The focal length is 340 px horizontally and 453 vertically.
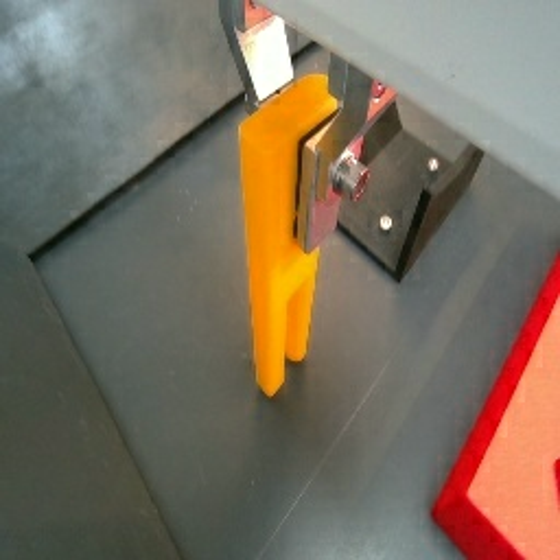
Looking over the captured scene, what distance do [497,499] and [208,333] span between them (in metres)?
0.189

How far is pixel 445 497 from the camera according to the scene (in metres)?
0.193

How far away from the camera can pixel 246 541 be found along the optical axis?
0.653 ft

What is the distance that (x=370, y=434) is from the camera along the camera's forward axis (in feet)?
0.735

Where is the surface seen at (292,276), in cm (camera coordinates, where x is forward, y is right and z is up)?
(17.0, 0.9, 0.2)

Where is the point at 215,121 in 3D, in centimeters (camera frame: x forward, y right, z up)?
(36.6, -6.2, 12.9)

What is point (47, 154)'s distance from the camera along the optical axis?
0.287 meters

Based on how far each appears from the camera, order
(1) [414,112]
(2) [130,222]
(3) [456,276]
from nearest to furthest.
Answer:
(3) [456,276] < (2) [130,222] < (1) [414,112]

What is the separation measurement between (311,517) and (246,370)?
8.3 cm

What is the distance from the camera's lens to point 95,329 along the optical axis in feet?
0.857

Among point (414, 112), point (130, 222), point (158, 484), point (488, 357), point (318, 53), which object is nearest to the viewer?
point (158, 484)

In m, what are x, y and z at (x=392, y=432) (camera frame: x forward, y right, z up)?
(0.224, 0.078, -0.074)

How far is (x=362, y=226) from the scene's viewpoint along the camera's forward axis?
0.291 metres

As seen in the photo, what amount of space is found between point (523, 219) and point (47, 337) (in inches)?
15.38

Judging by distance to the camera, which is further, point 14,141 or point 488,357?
point 14,141

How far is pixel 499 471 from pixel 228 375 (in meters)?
0.164

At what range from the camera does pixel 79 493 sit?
17.9cm

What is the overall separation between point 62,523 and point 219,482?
8.5cm

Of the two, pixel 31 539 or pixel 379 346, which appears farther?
pixel 379 346

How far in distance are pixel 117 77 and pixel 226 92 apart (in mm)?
107

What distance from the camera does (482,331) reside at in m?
0.254

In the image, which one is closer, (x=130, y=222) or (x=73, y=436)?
(x=73, y=436)

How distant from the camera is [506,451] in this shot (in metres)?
0.169
